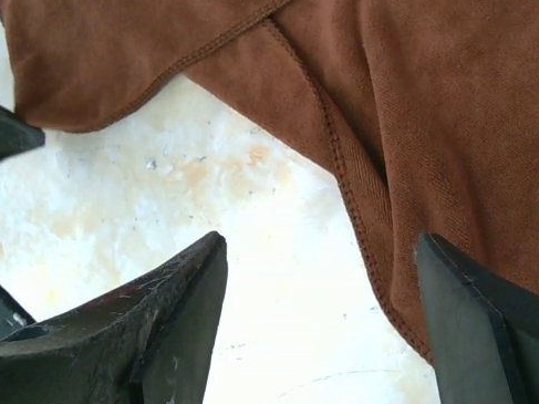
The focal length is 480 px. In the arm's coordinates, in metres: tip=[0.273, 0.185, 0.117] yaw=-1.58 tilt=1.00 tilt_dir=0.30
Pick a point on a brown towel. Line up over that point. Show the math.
Brown towel: pixel (528, 64)
Spot straight below the gripper: (410, 228)
Error right in the image ≈ 0.055 m
Error up in the image ≈ 0.077 m
Image right, in the arm's axes = (cos(yaw), sin(yaw)) = (cos(-1.58), sin(-1.58)) = (-0.009, -1.000)
Image up, in the arm's axes = (-sin(yaw), cos(yaw)) = (1.000, -0.009)
Move = error right × image right + error up × image up = 0.055 × (-0.009, -1.000) + 0.077 × (1.000, -0.009) = (0.077, -0.056) m
New position = tip + move = (0.273, 0.185) + (0.077, -0.056) = (0.350, 0.129) m
Length of the move = √(0.077² + (-0.056)²) = 0.095 m
Already lined up (within 0.02 m)? 0.095 ≥ 0.02, so no
